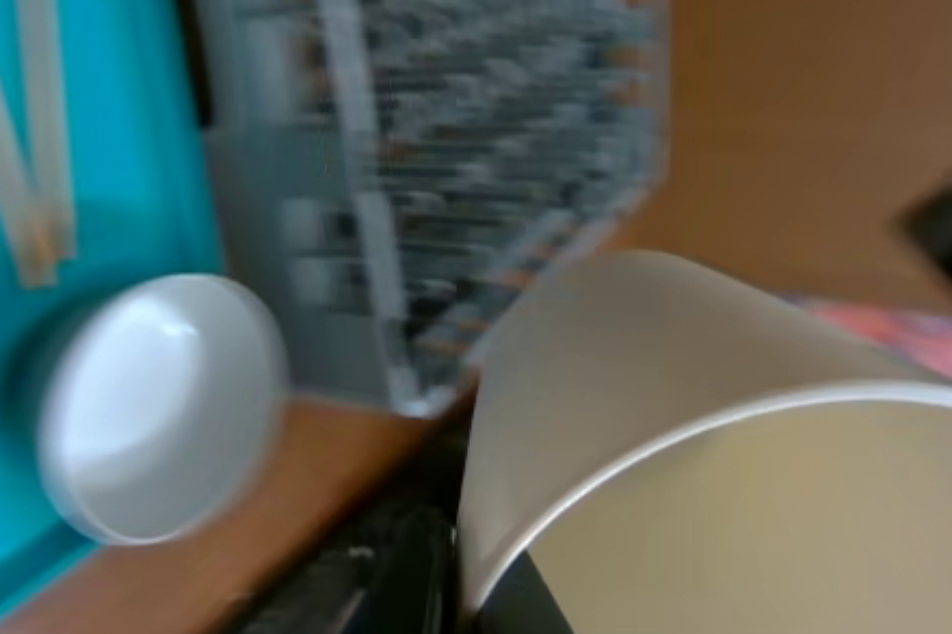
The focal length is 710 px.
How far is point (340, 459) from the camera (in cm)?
49.4
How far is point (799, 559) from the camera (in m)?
0.13
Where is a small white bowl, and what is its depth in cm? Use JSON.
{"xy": [165, 394], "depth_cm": 35.7}
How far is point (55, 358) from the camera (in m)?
0.28
